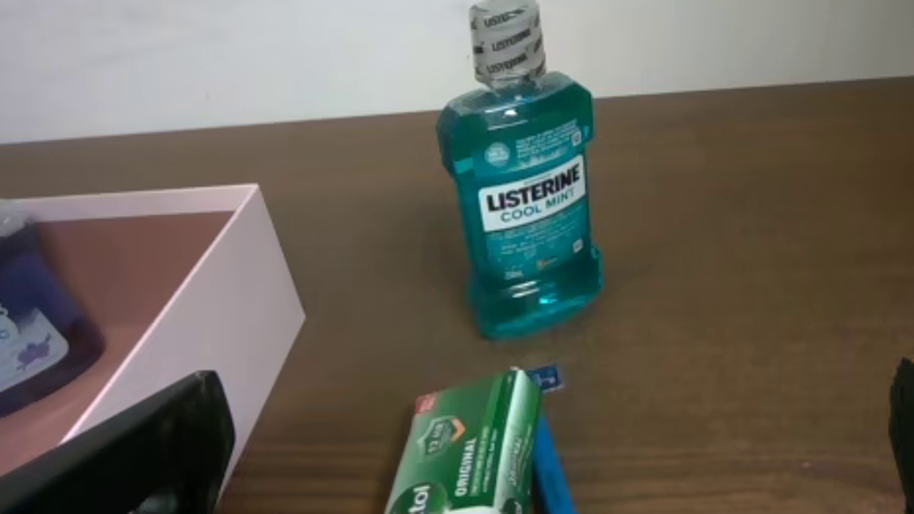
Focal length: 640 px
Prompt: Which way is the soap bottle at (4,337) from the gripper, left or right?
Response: Left

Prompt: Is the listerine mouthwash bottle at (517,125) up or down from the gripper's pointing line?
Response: Down

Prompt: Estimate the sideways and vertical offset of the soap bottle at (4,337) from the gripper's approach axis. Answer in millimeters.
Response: 263 millimeters to the left, 133 millimeters down

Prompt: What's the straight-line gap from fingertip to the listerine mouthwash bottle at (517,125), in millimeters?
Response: 203 millimeters

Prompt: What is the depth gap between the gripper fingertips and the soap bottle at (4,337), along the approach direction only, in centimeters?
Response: 17.6 centimeters

